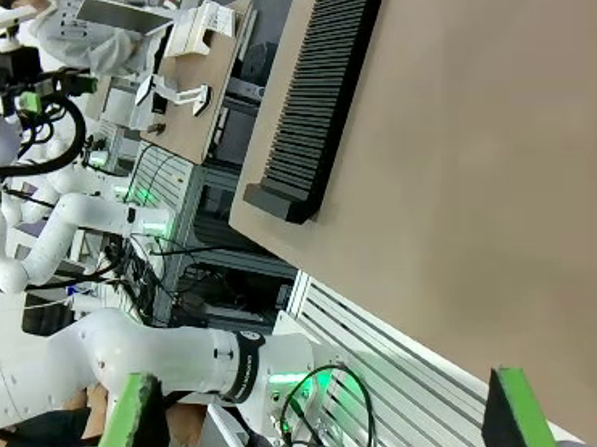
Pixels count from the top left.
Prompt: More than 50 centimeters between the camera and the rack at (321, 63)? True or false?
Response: True.

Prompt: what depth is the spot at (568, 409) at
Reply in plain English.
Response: From where the picture was taken, the spot at (568, 409) is about 42.4 centimeters away.

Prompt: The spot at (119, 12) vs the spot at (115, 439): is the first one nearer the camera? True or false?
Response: False.

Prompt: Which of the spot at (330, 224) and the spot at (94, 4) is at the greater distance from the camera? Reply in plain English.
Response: When the spot at (330, 224) and the spot at (94, 4) are compared by camera distance, the farther is the spot at (94, 4).

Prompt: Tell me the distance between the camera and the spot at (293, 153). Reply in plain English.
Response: The range from the camera to the spot at (293, 153) is 89.9 centimeters.

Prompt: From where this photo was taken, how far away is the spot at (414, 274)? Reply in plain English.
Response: The range from the camera to the spot at (414, 274) is 63.1 centimeters.

